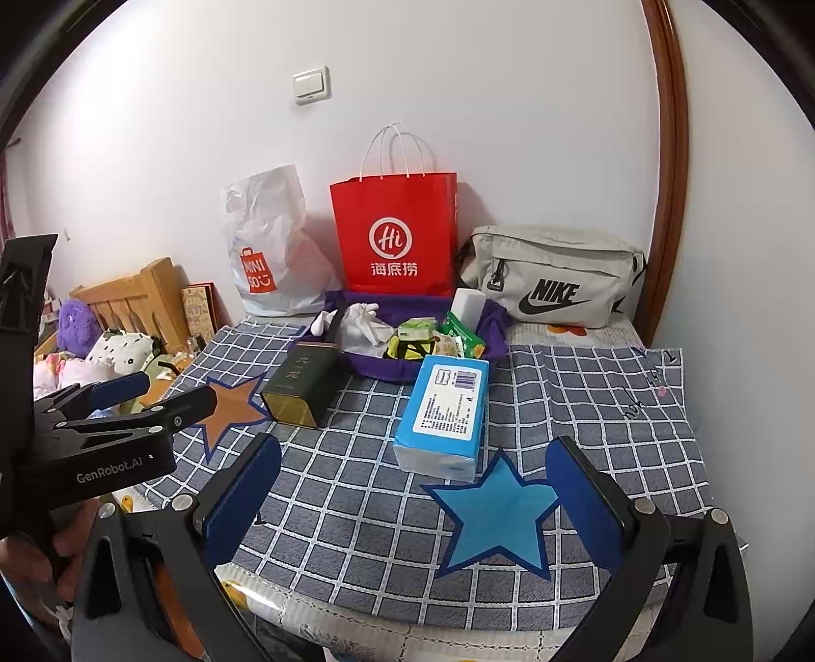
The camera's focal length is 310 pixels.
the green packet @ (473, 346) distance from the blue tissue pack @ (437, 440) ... 196 millimeters
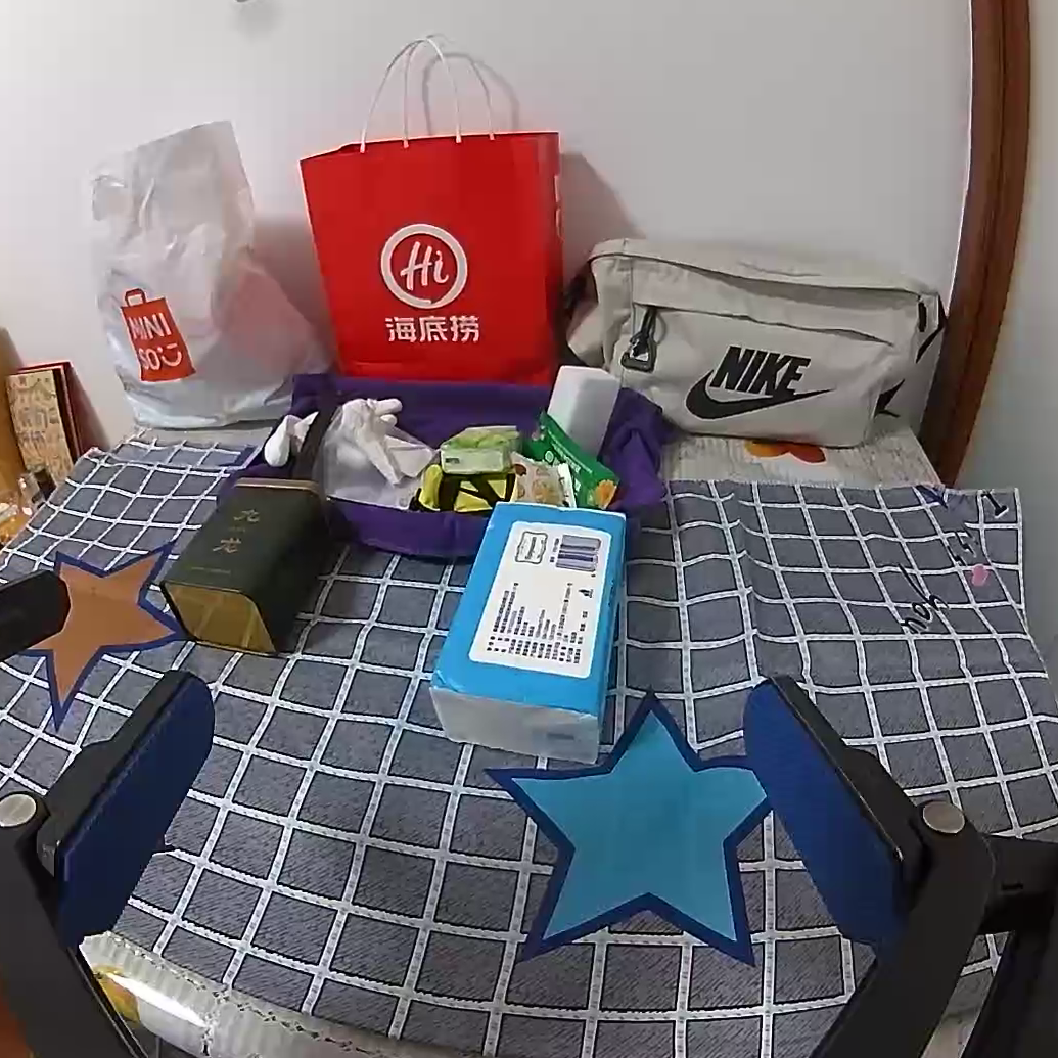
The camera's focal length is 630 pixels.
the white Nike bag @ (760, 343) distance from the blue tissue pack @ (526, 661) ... 380 millimeters
